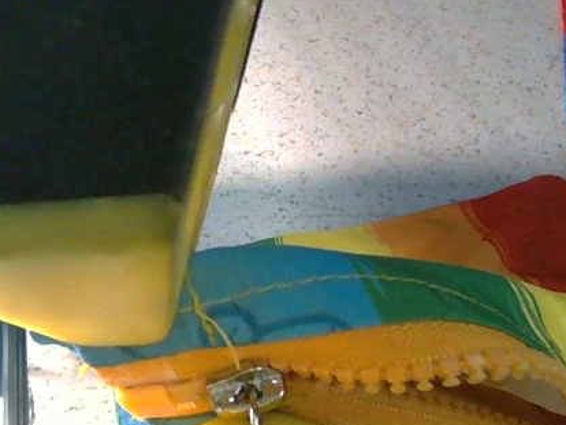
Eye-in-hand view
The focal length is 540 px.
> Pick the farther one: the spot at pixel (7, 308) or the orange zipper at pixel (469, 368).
orange zipper at pixel (469, 368)
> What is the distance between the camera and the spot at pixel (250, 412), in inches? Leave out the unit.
3.1
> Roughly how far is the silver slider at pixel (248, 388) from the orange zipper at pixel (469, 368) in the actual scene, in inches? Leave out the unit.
1.5
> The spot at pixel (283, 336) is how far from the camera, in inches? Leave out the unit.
3.1
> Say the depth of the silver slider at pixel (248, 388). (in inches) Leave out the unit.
3.1
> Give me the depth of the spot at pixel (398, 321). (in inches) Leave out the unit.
3.4
